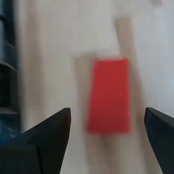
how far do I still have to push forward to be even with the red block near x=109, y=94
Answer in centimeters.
1.7cm
